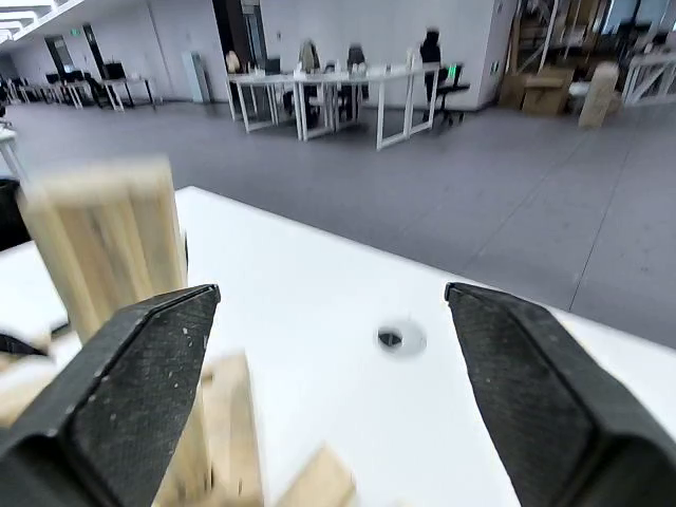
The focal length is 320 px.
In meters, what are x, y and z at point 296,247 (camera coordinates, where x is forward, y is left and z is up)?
(0.535, 0.065, 0.043)

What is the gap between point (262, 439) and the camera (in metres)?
0.27

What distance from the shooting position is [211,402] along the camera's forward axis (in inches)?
10.54

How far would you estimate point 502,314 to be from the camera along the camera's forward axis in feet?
0.23

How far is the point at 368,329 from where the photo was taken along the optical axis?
14.57 inches

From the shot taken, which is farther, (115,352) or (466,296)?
(466,296)

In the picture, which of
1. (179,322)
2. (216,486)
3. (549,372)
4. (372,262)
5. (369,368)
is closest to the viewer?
(549,372)

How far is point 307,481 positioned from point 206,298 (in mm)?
187

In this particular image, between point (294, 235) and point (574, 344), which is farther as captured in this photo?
point (294, 235)

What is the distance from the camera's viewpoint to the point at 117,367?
0.06 m

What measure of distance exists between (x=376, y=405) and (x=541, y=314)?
9.62 inches

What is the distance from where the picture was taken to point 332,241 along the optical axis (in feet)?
1.79

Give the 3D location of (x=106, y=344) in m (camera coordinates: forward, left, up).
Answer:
(0.062, 0.044, -0.014)

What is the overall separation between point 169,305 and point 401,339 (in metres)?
0.30

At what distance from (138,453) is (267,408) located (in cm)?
24.6

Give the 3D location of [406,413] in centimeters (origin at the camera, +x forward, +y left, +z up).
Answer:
(27.9, -6.2, -12.2)

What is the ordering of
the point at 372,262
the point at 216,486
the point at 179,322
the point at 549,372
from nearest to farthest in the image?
the point at 549,372
the point at 179,322
the point at 216,486
the point at 372,262

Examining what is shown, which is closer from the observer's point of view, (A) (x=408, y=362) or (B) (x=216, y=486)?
(B) (x=216, y=486)

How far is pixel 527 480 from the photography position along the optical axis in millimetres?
62

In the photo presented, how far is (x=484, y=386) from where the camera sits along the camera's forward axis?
78 millimetres

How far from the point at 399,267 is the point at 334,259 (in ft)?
0.34

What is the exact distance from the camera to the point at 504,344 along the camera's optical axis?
0.230ft
